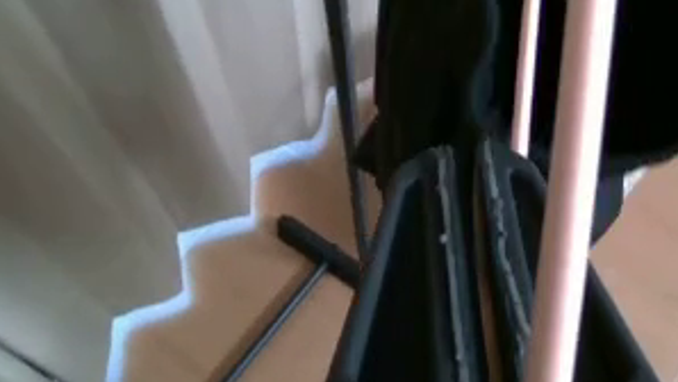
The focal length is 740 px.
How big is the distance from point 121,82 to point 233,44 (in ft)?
0.77

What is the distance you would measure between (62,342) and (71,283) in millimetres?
91

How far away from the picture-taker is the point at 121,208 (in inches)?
44.20

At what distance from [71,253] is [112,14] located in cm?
39.2

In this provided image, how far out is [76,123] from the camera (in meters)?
0.99

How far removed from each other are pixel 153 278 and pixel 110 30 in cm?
48.1

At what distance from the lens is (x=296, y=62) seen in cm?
131.0

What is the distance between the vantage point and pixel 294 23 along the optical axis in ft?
4.06

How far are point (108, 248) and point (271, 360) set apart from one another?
1.125ft

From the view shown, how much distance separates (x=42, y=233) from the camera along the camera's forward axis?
1.07m

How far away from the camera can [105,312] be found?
1311 millimetres

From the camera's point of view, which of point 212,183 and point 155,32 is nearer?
point 155,32

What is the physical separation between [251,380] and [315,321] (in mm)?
149

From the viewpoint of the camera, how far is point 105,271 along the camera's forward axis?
1209 millimetres

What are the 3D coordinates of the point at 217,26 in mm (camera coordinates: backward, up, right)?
(-1162, 251, -183)

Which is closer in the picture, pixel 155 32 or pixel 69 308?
pixel 155 32

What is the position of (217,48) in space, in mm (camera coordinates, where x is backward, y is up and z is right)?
(-1195, 223, -188)

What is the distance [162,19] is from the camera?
954 mm

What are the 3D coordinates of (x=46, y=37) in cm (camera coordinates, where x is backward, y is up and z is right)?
(-91.6, 18.1, -34.3)

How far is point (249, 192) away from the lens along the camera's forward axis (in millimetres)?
1427
